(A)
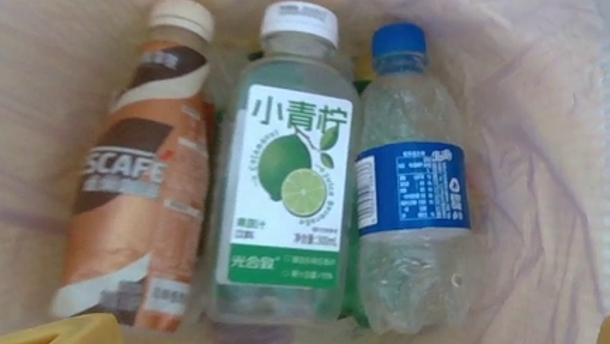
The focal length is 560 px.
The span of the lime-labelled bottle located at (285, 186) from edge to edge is 6.3 cm.
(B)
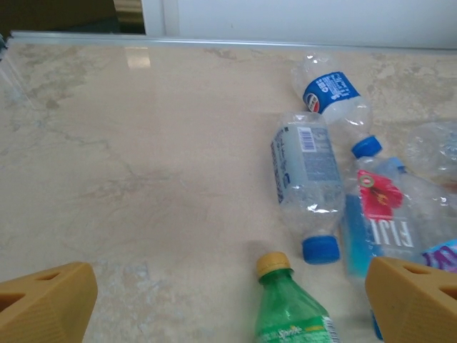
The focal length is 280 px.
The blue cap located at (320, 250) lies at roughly 24.5 cm from the camera.
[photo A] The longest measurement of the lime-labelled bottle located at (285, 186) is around 15.8 cm.
